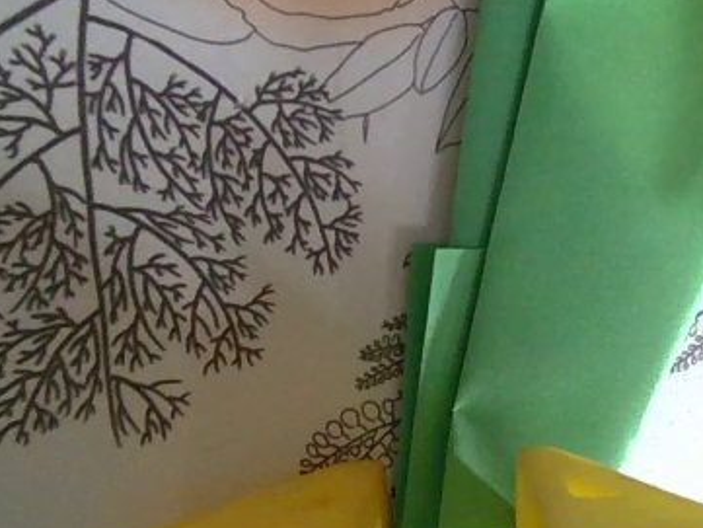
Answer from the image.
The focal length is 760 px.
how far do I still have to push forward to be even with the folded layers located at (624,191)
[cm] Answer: approx. 2.3 centimetres
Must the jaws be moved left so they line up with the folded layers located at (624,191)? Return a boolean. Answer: false
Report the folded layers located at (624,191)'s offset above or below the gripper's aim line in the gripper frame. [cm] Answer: up by 3.0 centimetres
